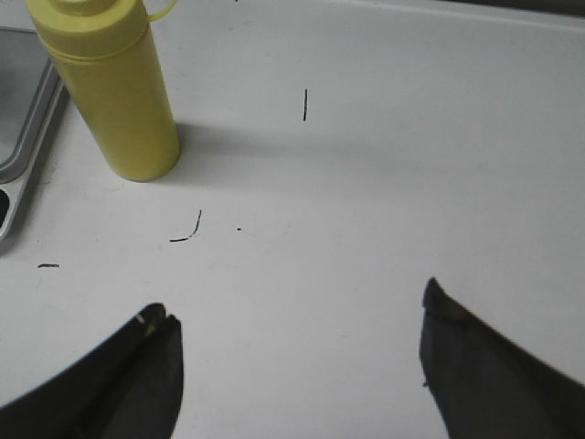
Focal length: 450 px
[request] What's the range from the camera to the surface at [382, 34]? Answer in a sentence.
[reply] It's 490mm away.
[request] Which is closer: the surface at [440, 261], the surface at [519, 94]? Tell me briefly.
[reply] The surface at [440, 261], I think.
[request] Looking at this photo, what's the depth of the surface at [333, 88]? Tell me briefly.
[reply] Around 452mm.
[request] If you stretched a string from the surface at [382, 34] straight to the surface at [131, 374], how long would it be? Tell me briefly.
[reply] Roughly 478mm in a straight line.
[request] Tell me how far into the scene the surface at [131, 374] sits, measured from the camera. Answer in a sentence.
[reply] I'd say 86mm.
